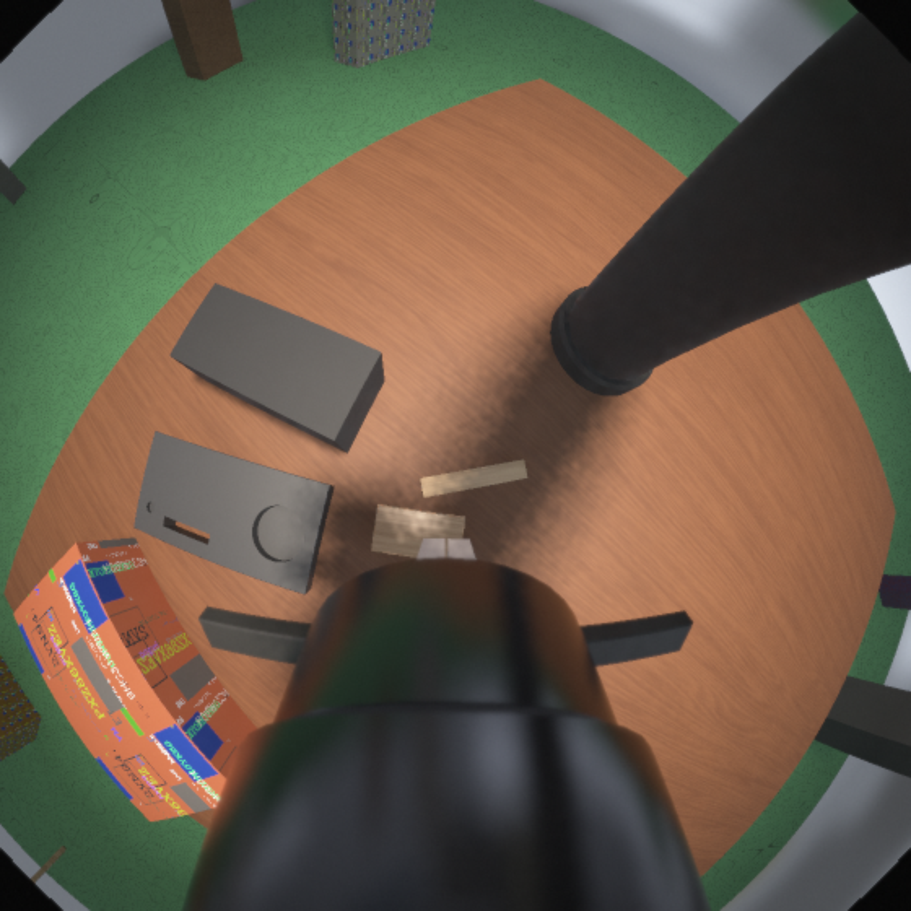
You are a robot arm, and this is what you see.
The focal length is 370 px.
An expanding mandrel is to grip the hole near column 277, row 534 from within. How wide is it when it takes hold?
1.4 inches
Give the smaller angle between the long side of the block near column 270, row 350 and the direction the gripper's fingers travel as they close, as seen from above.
24 deg
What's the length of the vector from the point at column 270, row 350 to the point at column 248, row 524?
4.2 inches
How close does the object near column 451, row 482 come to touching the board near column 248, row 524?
2.2 inches
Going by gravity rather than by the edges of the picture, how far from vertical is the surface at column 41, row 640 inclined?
90 deg
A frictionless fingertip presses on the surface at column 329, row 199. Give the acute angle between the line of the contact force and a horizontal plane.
90 deg
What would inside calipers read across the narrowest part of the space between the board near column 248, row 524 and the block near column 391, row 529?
1.2 inches
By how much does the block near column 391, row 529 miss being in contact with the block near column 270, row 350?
1.5 inches
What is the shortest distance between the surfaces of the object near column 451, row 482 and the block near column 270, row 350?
2.0 inches
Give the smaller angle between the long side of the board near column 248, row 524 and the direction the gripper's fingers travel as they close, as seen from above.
13 deg
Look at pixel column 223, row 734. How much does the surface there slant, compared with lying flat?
90 deg
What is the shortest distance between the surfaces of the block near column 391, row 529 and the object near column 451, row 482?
0.3 inches
